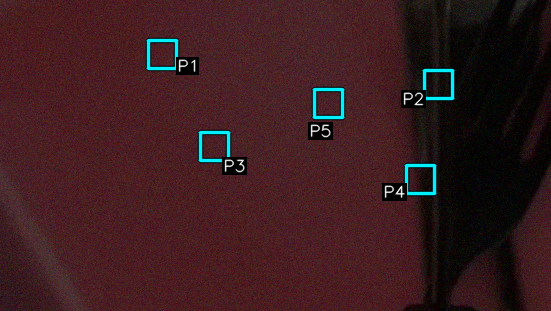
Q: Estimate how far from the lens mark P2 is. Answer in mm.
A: 120
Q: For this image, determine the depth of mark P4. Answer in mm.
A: 129
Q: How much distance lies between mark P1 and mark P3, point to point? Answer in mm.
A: 23
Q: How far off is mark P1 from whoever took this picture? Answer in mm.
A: 146
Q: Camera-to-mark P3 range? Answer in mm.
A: 145
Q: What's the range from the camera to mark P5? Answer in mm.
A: 136
